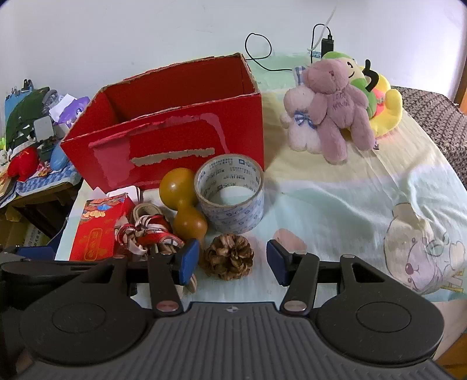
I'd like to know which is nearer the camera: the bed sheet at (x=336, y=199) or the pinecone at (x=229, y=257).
That's the pinecone.

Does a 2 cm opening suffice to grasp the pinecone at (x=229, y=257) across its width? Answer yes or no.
No.

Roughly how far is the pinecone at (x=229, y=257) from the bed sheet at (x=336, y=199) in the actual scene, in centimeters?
Looks like 16.9 cm.

